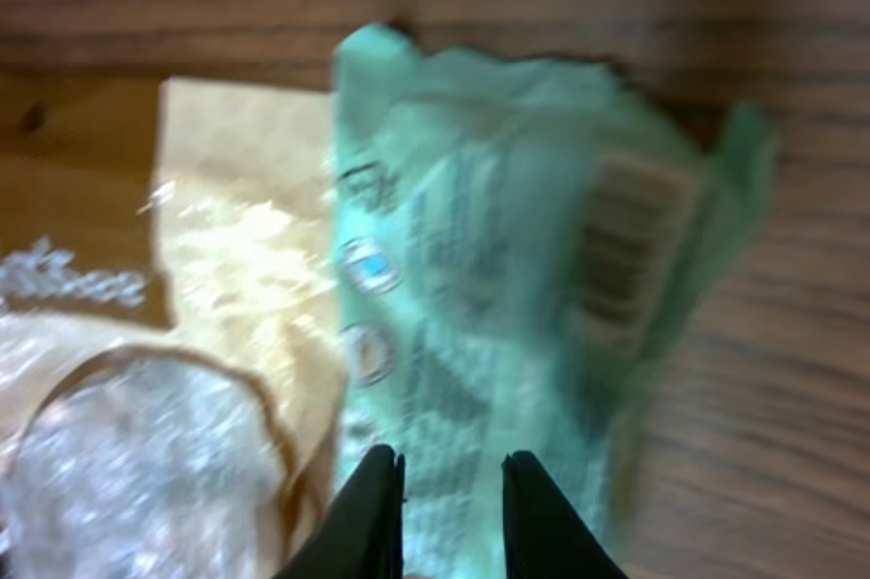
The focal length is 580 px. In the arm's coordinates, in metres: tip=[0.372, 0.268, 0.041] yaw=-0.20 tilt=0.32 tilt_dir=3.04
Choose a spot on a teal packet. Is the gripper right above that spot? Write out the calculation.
Teal packet: pixel (542, 221)
Going straight down, the gripper lands at: (496, 412)
Gap right in the picture ~ 0.006 m
Gap up in the picture ~ 0.038 m
Picture right, in the arm's axes = (cos(yaw), sin(yaw)) = (cos(-0.20), sin(-0.20)) = (0.980, -0.199)
Picture up, in the arm's axes = (-sin(yaw), cos(yaw)) = (0.199, 0.980)
Move = gap right * picture right + gap up * picture up = 0.006 * (0.980, -0.199) + 0.038 * (0.199, 0.980) = (0.013, 0.036) m
Goal = tip + move = (0.372, 0.268) + (0.013, 0.036) = (0.385, 0.304) m
Distance to move = sqrt(0.013**2 + 0.036**2) = 0.038 m
Lined up (within 0.02 m)? 0.038 >= 0.02, so no
